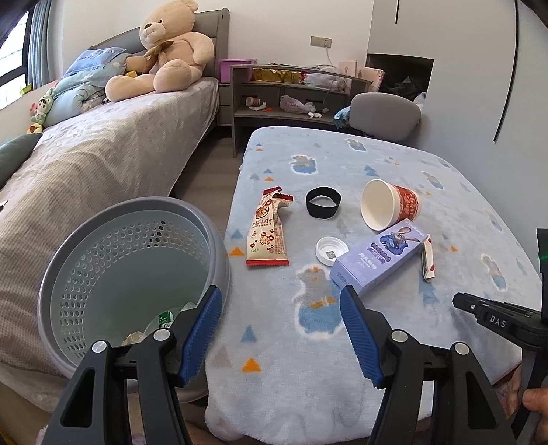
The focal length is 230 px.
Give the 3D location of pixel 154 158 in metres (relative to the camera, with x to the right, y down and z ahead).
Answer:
(-0.446, -0.245, 0.741)

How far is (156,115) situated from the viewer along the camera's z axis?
0.72 meters

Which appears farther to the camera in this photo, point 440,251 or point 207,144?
point 207,144

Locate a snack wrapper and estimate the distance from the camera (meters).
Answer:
(267, 230), 0.265 meters

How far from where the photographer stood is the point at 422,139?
34.46 inches

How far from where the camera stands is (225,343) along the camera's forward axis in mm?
181

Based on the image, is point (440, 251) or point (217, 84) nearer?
point (440, 251)

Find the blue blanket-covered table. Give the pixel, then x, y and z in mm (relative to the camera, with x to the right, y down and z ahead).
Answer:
(445, 322), at (206, 116, 194)

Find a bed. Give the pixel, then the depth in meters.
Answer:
(95,164), 0.440 meters

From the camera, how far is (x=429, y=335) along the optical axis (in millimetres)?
184

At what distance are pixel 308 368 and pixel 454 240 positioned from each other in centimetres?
33.5

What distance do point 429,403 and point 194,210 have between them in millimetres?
343

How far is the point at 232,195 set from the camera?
1.12 meters

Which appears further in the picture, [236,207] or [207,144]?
[207,144]

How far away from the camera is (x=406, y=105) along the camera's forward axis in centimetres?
78.9

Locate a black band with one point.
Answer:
(323, 203)

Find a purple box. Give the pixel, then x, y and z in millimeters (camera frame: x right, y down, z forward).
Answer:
[379,262], at (114, 42, 224)

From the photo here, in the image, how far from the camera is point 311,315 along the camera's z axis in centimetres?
20.8

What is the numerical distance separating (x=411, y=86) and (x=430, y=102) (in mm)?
622

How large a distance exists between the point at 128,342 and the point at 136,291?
0.10m

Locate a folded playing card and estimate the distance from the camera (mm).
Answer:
[428, 258], 251 mm

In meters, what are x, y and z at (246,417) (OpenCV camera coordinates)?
(-0.024, 0.154, 0.131)

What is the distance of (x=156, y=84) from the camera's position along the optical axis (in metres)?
0.90
